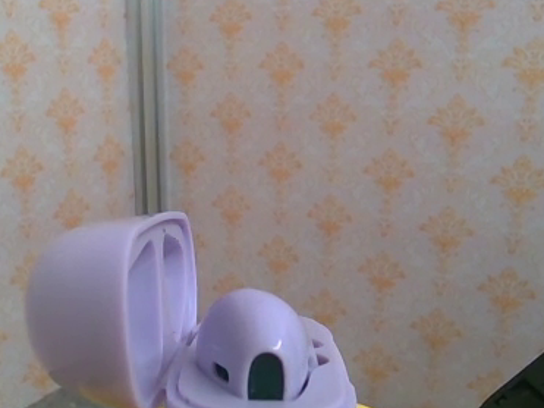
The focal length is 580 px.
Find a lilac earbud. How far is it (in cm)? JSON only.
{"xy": [252, 345], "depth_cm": 6.1}
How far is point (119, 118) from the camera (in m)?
0.78
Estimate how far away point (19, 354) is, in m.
0.68
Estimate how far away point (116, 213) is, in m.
0.80
